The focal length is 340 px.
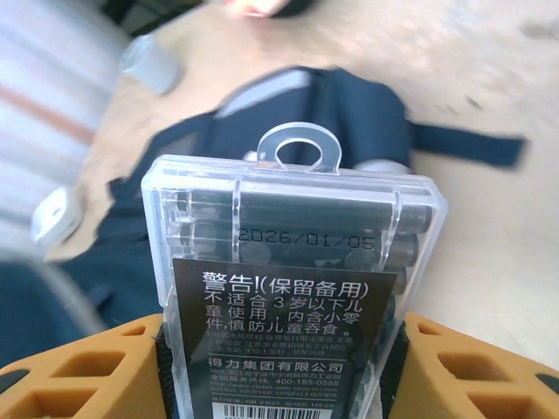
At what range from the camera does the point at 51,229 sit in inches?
24.36

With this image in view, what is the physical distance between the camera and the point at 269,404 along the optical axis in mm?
90

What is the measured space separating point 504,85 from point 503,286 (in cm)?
16.0

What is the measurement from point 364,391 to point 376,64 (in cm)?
34.4

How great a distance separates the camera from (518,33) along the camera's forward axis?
281 millimetres

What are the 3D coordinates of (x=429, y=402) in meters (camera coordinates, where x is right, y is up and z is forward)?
(0.029, -0.037, 0.064)

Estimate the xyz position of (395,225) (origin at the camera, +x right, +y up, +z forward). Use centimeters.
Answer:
(2.3, -0.4, 6.6)

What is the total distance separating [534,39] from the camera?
271mm

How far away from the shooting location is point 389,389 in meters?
0.087

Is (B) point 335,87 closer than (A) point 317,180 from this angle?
No

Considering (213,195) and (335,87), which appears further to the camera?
(335,87)

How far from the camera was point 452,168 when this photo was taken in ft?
0.897

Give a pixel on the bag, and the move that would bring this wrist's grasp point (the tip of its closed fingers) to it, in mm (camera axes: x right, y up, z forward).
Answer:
(349,114), offset (56, 107, 177)

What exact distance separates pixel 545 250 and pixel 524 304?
0.037 meters

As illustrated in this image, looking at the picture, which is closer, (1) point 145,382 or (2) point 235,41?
(1) point 145,382

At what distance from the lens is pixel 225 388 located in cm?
8.7

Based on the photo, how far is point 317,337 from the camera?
0.257 ft

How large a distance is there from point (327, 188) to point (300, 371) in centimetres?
4.7
